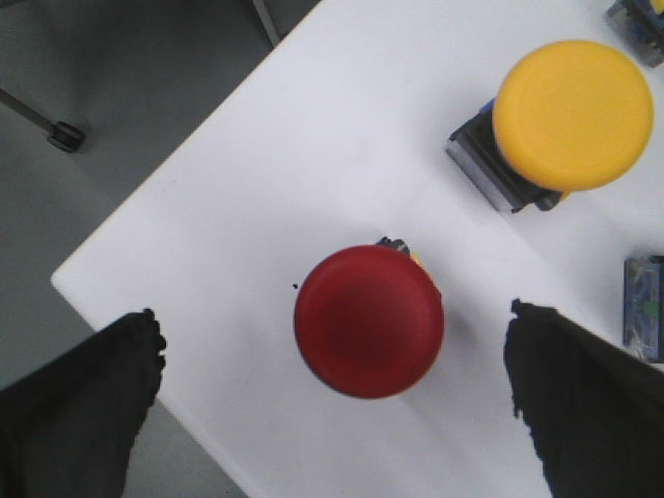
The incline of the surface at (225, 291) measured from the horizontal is 0°.
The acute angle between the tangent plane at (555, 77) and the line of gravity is 86°.
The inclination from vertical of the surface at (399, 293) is 88°.
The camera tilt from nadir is 4°.
